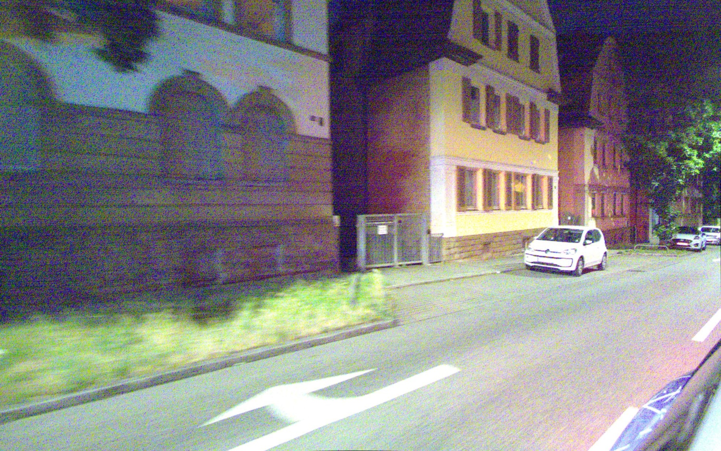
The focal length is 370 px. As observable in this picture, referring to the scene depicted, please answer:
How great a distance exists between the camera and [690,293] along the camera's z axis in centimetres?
835

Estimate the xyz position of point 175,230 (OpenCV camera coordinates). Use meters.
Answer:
(-3.38, 0.18, 7.01)

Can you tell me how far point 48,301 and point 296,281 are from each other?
4.30m

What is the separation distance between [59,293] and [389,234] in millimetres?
7644

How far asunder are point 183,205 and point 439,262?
8.17 m

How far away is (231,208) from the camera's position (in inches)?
305

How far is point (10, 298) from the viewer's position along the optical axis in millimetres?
5564

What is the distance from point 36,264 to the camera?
574cm

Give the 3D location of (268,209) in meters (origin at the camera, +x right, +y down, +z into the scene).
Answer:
(-1.94, -0.25, 8.32)

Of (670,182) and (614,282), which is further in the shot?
(670,182)

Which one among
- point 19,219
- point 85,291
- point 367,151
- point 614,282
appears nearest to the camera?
point 19,219

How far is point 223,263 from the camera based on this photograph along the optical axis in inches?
301

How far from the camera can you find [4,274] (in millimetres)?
5596

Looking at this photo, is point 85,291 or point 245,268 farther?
point 245,268

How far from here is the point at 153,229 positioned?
6.78 m

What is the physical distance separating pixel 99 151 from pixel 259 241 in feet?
10.8

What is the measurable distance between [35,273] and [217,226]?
9.40 feet

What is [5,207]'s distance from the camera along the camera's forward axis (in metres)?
5.55

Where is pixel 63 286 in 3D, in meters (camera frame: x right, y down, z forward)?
(-4.67, 1.01, 5.96)

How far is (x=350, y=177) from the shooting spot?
16369mm

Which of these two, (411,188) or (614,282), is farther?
(411,188)

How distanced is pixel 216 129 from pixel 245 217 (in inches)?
72.7

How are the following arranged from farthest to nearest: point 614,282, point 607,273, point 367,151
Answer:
1. point 367,151
2. point 607,273
3. point 614,282
